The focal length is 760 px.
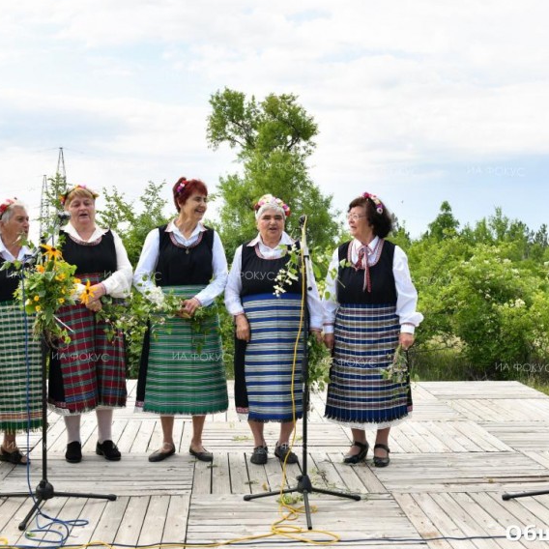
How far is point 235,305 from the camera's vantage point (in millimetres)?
4263

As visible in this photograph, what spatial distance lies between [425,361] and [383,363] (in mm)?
4703

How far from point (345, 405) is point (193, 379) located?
0.88 meters

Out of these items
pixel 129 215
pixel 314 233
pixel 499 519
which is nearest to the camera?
pixel 499 519

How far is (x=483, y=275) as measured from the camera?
8.23m

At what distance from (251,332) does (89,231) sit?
1.08 m

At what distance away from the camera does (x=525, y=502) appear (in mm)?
3744

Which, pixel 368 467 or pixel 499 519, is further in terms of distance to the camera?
pixel 368 467

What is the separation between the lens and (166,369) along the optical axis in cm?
429

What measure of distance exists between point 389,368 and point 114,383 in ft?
5.09

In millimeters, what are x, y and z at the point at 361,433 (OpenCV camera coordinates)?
(508, 935, 4438)

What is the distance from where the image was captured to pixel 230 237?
40.9ft

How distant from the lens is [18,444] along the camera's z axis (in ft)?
15.7

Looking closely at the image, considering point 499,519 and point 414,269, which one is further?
point 414,269

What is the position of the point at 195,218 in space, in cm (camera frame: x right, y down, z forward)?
(-45, -31, 428)

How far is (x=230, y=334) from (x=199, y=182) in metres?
3.80

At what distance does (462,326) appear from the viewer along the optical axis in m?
8.18

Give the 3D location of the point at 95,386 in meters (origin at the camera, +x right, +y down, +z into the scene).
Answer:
(-1.01, 0.63, 4.27)

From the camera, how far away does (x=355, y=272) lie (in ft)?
13.9

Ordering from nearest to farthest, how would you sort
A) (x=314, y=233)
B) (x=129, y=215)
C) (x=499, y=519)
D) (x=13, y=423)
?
(x=499, y=519) < (x=13, y=423) < (x=129, y=215) < (x=314, y=233)

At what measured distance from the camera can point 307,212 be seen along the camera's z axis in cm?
1315

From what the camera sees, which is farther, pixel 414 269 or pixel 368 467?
pixel 414 269

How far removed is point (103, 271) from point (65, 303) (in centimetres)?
40
